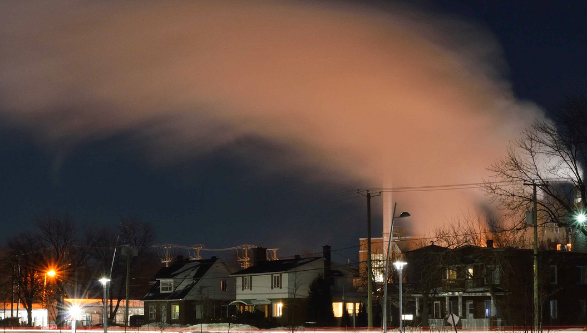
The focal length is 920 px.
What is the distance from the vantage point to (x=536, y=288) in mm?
42961

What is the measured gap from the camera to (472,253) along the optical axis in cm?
7321

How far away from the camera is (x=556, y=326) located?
206ft

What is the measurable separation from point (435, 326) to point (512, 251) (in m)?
8.25

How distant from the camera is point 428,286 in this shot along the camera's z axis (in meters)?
69.5

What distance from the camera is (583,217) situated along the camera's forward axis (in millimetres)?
46882

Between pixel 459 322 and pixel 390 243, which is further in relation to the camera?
pixel 459 322

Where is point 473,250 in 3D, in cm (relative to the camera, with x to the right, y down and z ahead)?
(1441, 674, 7290)

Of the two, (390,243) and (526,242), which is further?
(526,242)

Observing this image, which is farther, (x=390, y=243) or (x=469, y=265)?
(x=469, y=265)

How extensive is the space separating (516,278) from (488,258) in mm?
2532

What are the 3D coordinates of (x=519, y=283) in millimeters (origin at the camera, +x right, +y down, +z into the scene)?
(15023, 7760, 60013)

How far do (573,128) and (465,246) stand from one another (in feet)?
54.3

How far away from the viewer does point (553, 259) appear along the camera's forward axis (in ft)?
245

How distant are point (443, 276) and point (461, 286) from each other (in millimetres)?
1718

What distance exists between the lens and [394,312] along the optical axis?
79132mm

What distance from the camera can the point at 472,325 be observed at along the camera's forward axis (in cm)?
7034

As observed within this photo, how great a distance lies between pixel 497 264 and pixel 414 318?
37.2 ft

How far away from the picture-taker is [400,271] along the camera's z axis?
48.4m

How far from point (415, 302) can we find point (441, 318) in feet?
8.44

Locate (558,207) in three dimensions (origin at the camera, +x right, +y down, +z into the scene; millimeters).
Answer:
(17484, 2674, 59634)
